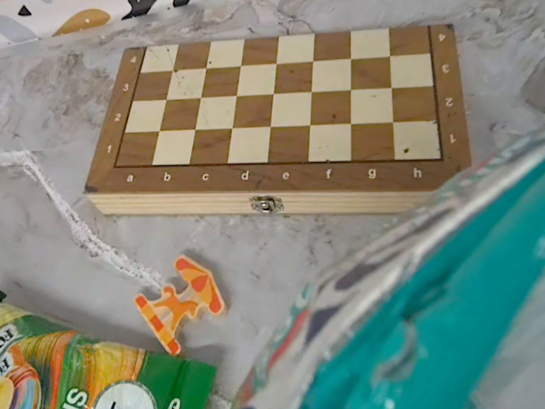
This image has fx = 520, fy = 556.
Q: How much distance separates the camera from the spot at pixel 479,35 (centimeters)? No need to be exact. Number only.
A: 38
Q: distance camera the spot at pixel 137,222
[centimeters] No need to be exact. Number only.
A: 35
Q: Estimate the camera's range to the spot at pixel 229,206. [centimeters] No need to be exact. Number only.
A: 33
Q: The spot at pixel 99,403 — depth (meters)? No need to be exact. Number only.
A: 0.28
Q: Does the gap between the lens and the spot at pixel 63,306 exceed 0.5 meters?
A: no
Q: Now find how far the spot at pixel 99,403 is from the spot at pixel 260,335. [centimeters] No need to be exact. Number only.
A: 9
